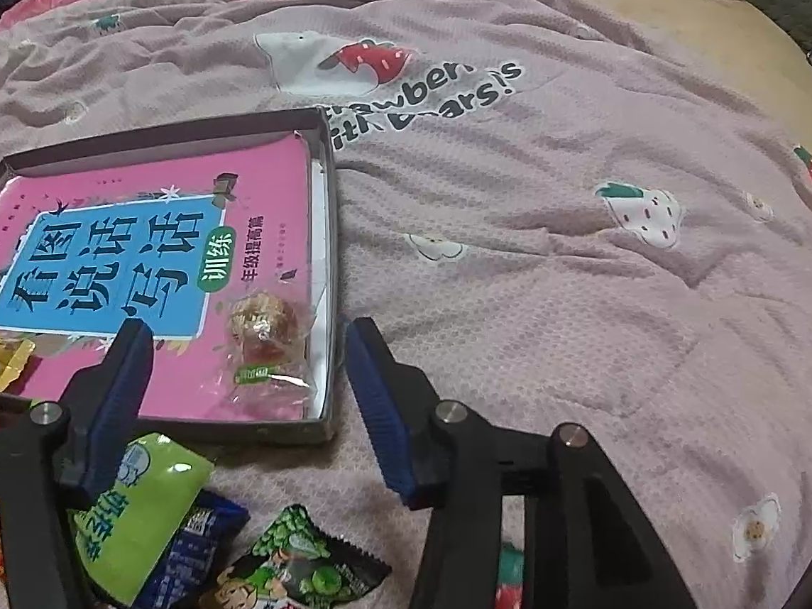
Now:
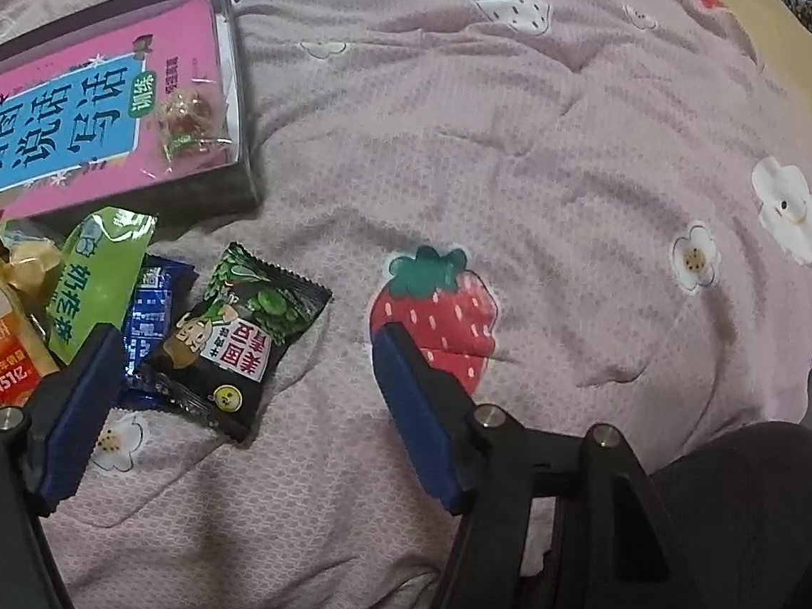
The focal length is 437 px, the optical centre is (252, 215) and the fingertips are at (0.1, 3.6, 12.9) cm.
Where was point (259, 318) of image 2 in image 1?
[309, 597]
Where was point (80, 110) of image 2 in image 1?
[143, 259]
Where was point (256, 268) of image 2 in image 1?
[317, 539]
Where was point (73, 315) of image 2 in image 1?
[103, 538]
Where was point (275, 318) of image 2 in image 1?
[326, 597]
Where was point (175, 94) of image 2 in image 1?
[257, 295]
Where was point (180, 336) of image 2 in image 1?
[219, 597]
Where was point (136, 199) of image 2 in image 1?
[193, 431]
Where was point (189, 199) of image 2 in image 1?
[254, 437]
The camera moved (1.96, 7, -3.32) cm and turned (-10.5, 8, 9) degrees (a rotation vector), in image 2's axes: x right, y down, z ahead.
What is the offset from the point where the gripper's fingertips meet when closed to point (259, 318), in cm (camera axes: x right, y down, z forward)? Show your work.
Match in image 1: (309, 597)
Lens distortion: too large to triangulate
Estimated depth ~ 16.9 cm
Right of the camera = (x - centre x) * depth / focal length = (259 - 252) * 16.9 / 437 = 0.3 cm
Down from the camera = (y - centre y) * depth / focal length = (318 - 215) * 16.9 / 437 = 4.0 cm
From the fingertips = (right, down, depth) - fingertips = (0.3, 4.0, 16.9) - (0.1, 3.6, 12.9) = (0.2, 0.4, 4.0) cm
If I closed now, would that point be between the fingertips? no
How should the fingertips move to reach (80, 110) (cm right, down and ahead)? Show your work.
Match in image 1: (143, 259)
Lens distortion: too large to triangulate
Estimated depth ~ 29.8 cm
Right of the camera ~ -12.7 cm
Down from the camera ~ -7.7 cm
From the fingertips = (right, down, depth) - fingertips = (-12.7, -7.7, 29.8) - (0.1, 3.6, 12.9) = (-12.8, -11.3, 16.9) cm
If I closed now, would that point be between the fingertips? no
